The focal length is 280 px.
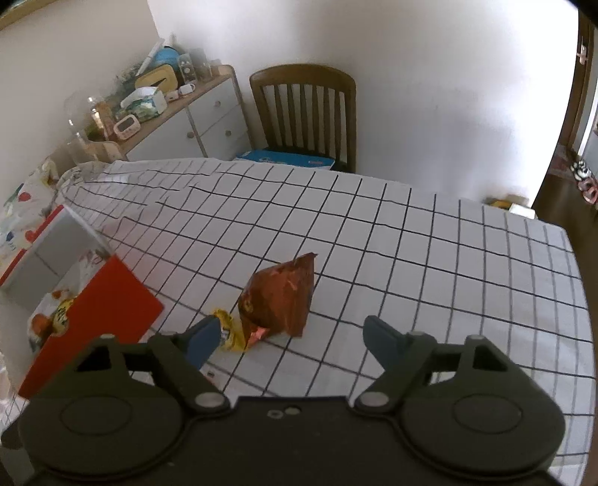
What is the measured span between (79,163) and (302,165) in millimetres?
751

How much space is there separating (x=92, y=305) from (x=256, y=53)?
1.012 meters

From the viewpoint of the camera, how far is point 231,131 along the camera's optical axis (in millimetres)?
1011

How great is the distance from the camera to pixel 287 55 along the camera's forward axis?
0.809 metres

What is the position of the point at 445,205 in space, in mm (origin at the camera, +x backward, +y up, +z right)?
(-339, 67, 210)

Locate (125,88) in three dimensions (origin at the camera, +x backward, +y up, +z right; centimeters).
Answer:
(-71.9, 58.9, -59.5)

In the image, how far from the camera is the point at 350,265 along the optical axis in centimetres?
30.8

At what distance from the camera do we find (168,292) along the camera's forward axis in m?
0.325

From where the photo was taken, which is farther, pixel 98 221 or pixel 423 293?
pixel 98 221

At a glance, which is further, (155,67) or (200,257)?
(155,67)

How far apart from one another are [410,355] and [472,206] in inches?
13.75

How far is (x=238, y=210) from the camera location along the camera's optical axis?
0.398m

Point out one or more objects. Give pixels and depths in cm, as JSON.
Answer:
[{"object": "wooden chair", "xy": [305, 112], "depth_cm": 94.4}, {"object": "sideboard", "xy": [179, 123], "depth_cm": 76.6}, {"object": "brown bag", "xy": [280, 295], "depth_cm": 23.1}]

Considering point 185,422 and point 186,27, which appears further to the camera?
point 186,27

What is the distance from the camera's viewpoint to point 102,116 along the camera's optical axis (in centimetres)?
58.9

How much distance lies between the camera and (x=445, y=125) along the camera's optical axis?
0.789 metres

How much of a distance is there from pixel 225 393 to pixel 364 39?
0.971 meters

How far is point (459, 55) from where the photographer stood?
574 millimetres
